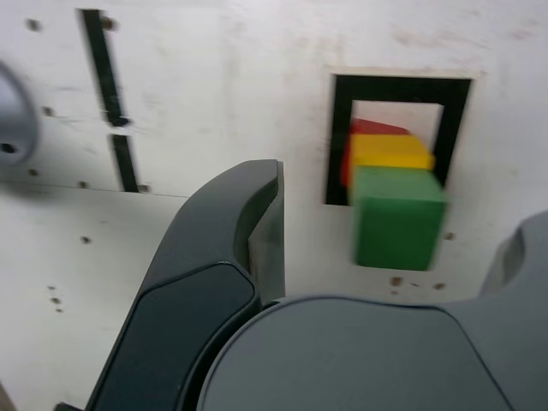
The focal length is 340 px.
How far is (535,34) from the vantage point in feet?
0.672

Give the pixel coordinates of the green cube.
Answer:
[396,217]

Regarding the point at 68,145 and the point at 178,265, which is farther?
the point at 68,145

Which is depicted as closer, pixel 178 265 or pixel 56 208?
pixel 178 265

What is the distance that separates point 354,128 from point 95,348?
431 mm

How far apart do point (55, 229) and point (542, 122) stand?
441mm

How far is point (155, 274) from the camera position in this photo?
0.250 feet

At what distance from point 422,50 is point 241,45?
0.123 metres

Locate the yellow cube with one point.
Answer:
(390, 151)

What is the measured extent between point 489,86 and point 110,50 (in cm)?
27.5

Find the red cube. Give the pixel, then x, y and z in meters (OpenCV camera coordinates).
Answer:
(370, 129), at (0.073, -0.056, 0.245)

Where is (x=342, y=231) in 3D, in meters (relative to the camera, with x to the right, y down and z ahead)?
(0.062, 0.023, 0.294)

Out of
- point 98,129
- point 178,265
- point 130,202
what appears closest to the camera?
point 178,265

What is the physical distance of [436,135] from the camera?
0.796ft

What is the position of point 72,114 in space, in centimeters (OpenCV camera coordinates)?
(-17.2, -7.9, 28.6)

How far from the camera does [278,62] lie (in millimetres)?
238

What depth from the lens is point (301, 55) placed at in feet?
0.766

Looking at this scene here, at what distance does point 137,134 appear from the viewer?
28.5 centimetres

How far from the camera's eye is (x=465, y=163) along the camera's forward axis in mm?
248

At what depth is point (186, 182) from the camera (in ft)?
0.981
